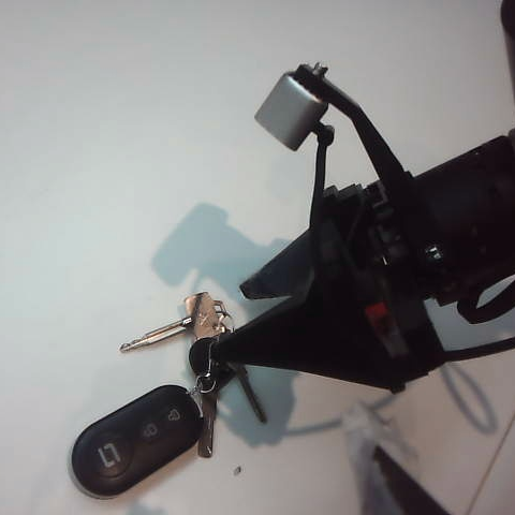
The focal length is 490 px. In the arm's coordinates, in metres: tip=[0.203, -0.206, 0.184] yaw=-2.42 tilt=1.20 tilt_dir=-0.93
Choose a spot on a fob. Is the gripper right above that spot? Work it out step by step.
Fob: at (141, 440)
Where the gripper would land: below the picture
Offset right in the picture ≈ 0.006 m
Offset up in the picture ≈ 0.052 m
Picture right, in the arm's axes = (cos(yaw), sin(yaw)) = (cos(-2.42), sin(-2.42)) = (-0.751, -0.661)
Picture up, in the arm's axes = (-sin(yaw), cos(yaw)) = (0.661, -0.751)
Move = offset right · picture right + offset up · picture up = 0.006 · (-0.751, -0.661) + 0.052 · (0.661, -0.751) = (0.030, -0.043) m
New position = tip + move = (0.203, -0.206) + (0.030, -0.043) = (0.233, -0.249) m
Distance to move = √(0.030² + (-0.043)²) = 0.052 m
Lined up (within 0.02 m)? 0.052 ≥ 0.02, so no
